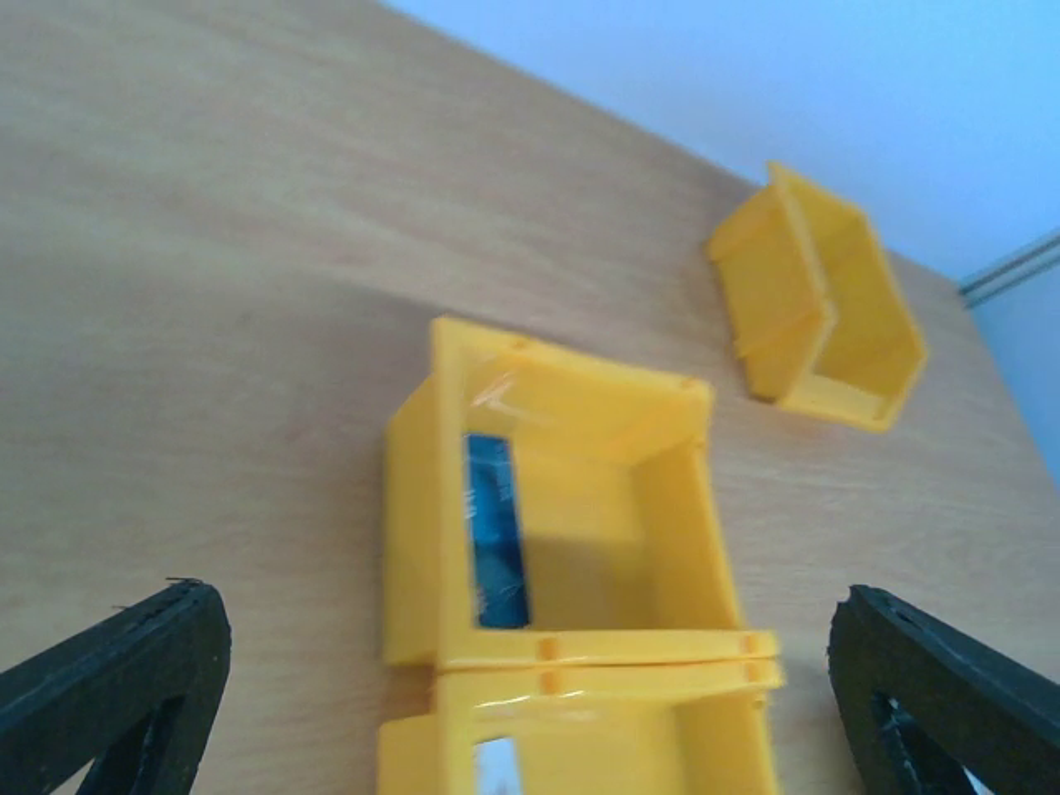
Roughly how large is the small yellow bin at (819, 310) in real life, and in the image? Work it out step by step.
Actual span ≈ 18.4 cm
Edge pixels: (760, 193), (864, 427)
Span in the image = √((864 - 760)² + (427 - 193)²) = 256 px
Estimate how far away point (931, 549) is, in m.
0.495
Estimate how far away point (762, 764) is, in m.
0.265
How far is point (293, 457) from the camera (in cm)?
26.3
